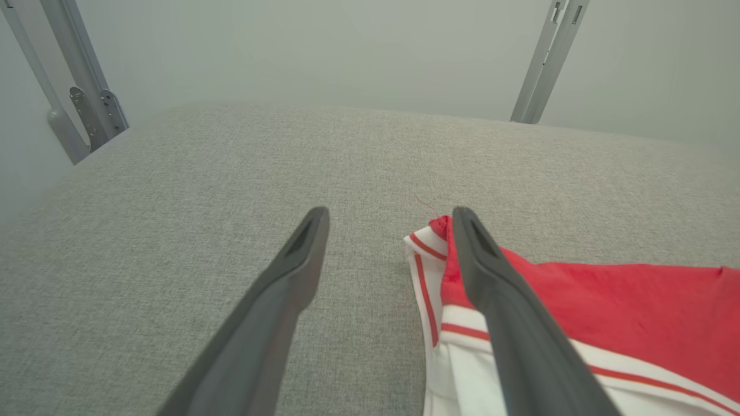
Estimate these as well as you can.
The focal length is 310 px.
Can you tell how far the surface at x=319, y=401 is from the camera in millimeters? Roughly is fine. About 150 mm
Of the two, the surface at x=50, y=307 and the surface at x=531, y=27, which one is farther back? The surface at x=531, y=27
which of the surface at x=710, y=284 and the surface at x=498, y=295 does the camera see from farther away The surface at x=710, y=284
Work out how far the surface at x=401, y=322 is from the camera's viewpoint. Report lengths in millimeters. Roughly is fine. About 179 mm
What's the z-distance of the surface at x=634, y=140 from the camera in millimeters? Roughly is fine. About 418 mm
How much distance lies between the surface at x=319, y=401 and the surface at x=531, y=27, point to point in millimeters? Roughly is fine. About 750 mm
How far do you reckon the surface at x=498, y=295 is from the surface at x=634, y=140 in millimeters? Roughly is fine. About 505 mm
